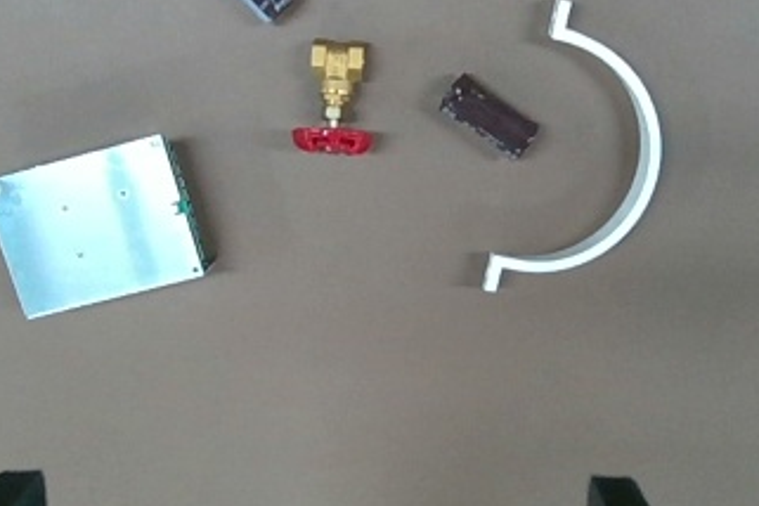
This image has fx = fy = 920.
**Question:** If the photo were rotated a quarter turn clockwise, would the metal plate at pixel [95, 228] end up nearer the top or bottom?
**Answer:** Top.

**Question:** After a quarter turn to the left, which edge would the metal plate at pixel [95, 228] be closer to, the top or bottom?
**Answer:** Bottom.

